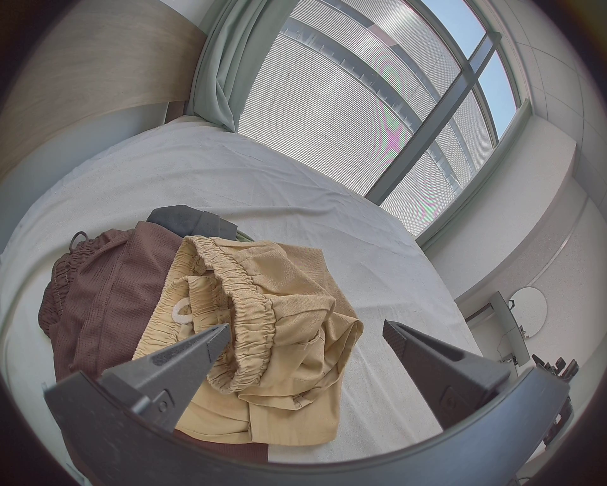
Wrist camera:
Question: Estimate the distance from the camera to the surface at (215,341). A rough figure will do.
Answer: 7 centimeters

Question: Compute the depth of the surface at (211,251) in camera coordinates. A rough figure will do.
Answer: 16 centimeters

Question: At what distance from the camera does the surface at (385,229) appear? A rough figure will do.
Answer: 95 centimeters

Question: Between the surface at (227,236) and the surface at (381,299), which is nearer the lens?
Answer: the surface at (227,236)

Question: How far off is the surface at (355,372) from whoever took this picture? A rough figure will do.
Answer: 24 centimeters

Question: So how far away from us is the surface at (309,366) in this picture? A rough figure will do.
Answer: 18 centimeters

